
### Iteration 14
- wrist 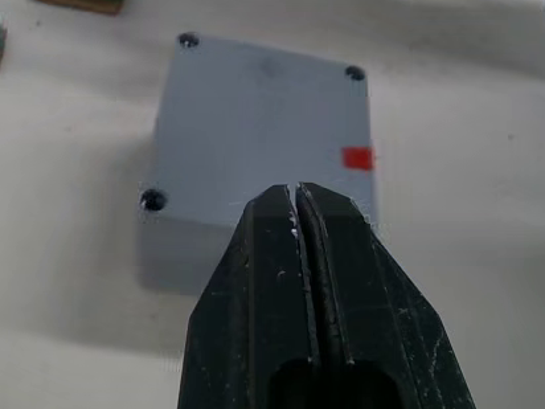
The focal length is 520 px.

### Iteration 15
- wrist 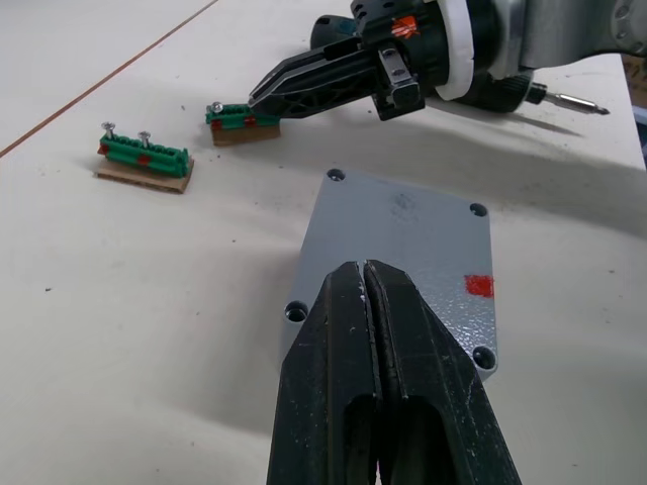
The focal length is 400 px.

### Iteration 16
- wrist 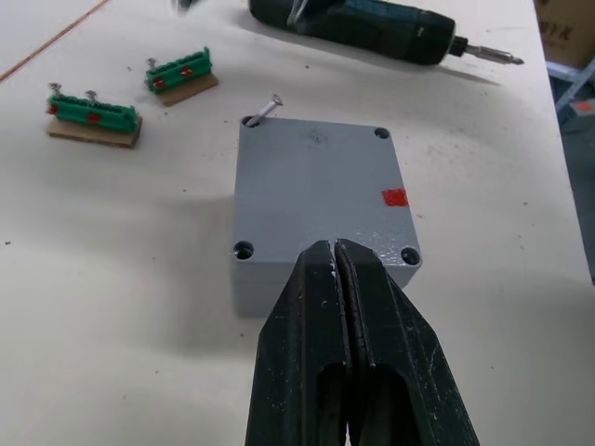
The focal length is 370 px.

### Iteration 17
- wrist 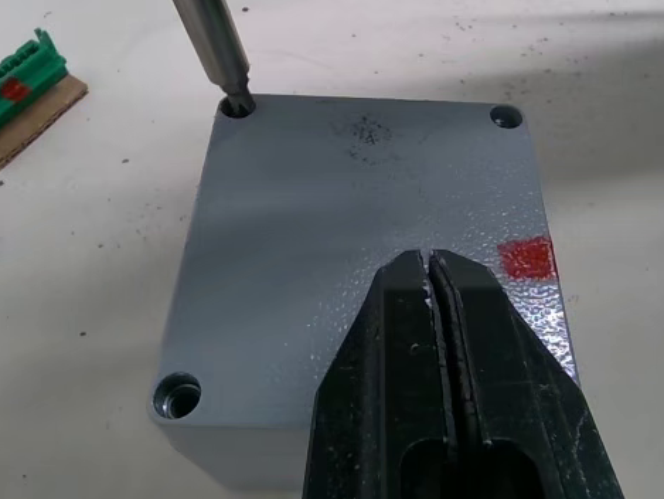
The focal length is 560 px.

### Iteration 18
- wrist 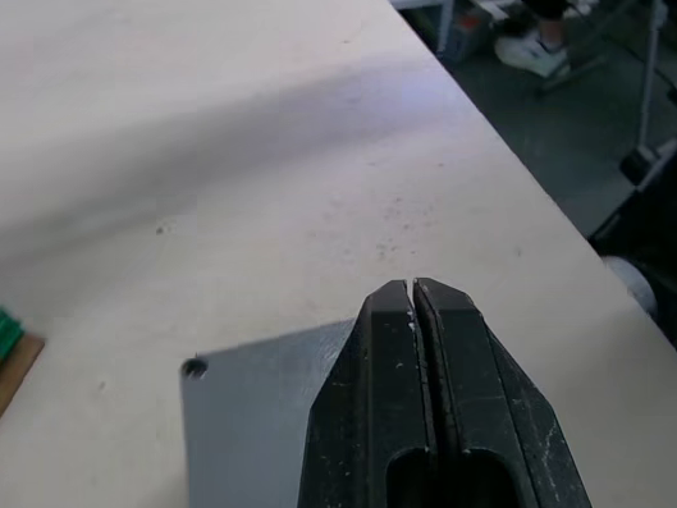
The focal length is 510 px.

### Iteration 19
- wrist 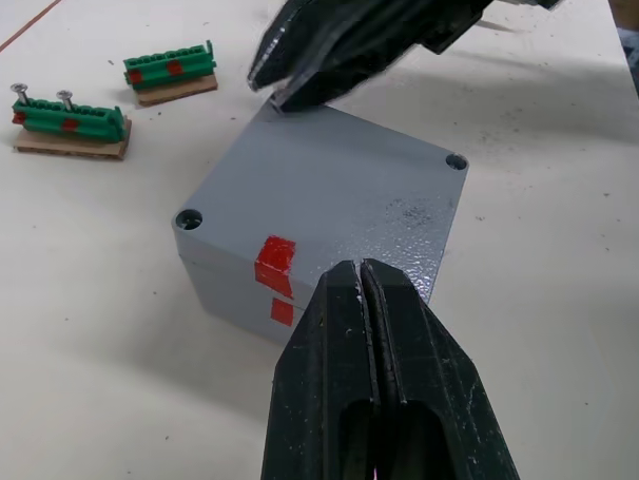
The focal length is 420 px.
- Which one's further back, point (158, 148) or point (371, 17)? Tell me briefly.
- Point (158, 148), by depth.
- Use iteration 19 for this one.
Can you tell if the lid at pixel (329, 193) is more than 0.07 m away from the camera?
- yes
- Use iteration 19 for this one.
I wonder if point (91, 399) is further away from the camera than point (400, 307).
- yes
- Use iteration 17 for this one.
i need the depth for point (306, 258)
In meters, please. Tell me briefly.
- Roughly 0.108 m from the viewpoint.
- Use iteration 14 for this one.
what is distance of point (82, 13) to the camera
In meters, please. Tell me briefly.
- Its depth is about 0.255 m.
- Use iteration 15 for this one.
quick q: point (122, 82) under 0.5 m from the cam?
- yes
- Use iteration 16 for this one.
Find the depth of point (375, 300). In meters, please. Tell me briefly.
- It's about 0.068 m away.
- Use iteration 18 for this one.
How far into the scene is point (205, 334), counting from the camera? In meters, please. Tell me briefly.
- About 0.234 m.
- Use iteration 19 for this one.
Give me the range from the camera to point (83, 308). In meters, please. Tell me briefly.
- It's about 0.162 m away.
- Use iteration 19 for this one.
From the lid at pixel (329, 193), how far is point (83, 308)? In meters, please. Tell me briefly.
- Looks like 0.109 m.
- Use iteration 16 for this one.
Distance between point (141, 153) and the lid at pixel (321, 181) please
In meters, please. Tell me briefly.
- I get 0.127 m.
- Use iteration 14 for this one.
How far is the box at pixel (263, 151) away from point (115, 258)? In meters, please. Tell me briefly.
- My estimate is 0.072 m.
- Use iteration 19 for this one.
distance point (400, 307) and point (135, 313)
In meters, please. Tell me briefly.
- That's roughly 0.126 m.
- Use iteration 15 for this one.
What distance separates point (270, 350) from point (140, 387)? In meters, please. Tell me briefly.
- They're about 0.056 m apart.
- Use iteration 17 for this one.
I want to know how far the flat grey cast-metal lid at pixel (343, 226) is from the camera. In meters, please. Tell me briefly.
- Maybe 0.111 m.
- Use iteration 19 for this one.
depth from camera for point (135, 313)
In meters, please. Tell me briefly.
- Depth: 0.163 m.
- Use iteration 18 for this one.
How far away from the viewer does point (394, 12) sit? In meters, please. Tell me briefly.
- Somewhere near 0.412 m.
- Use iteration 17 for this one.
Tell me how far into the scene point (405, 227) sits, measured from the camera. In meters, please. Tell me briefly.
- The depth is 0.111 m.
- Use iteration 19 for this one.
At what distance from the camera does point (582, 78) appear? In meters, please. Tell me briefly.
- Depth: 0.282 m.
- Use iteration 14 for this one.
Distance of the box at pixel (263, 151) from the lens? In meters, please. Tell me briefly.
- Depth: 0.171 m.
